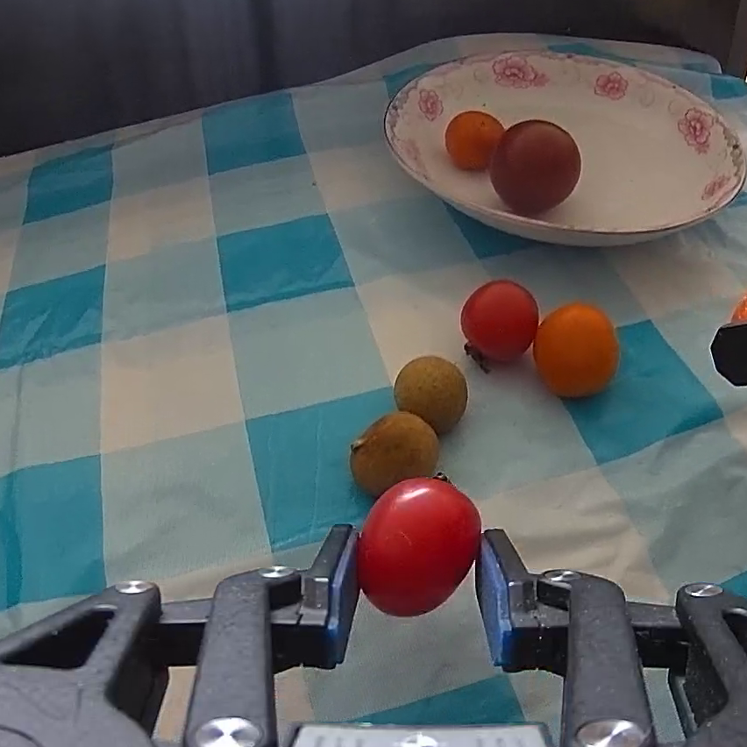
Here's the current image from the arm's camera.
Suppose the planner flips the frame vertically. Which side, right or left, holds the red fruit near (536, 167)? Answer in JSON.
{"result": "right"}
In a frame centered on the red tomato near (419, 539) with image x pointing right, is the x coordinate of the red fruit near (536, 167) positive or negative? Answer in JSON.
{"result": "positive"}
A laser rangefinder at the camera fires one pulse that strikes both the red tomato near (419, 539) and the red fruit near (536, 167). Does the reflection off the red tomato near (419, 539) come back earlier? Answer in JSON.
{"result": "yes"}
